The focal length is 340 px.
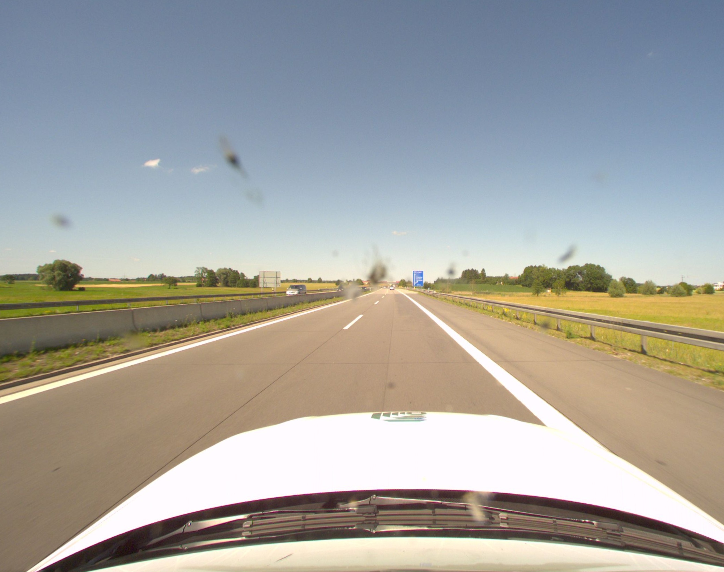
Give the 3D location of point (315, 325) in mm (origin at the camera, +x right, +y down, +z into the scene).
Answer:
(-1788, 1576, 13962)

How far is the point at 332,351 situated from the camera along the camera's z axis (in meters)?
8.21

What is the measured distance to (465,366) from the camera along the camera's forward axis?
20.3 feet

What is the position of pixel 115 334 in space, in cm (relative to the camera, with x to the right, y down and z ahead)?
(-674, 131, 1008)

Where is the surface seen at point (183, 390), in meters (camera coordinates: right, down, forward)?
(-2.63, 1.55, 5.36)

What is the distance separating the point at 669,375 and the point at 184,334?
1236 centimetres

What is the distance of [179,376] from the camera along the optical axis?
247 inches

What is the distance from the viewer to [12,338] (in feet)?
25.3

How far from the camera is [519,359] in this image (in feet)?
21.6

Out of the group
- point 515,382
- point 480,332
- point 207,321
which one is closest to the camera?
point 515,382

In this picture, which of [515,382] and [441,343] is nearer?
[515,382]

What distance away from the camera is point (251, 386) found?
5.44m

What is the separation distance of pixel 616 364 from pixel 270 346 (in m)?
7.88

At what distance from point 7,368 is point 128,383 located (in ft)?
8.60

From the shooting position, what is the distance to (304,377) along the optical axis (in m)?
5.84

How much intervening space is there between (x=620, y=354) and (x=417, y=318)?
923 centimetres

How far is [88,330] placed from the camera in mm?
9423

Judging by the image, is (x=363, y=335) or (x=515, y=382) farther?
(x=363, y=335)

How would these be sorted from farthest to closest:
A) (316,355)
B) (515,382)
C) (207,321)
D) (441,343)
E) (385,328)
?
(207,321) → (385,328) → (441,343) → (316,355) → (515,382)

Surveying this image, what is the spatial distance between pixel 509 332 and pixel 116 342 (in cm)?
1100

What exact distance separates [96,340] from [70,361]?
1916 millimetres

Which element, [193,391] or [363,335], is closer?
[193,391]

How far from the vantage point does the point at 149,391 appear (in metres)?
5.42
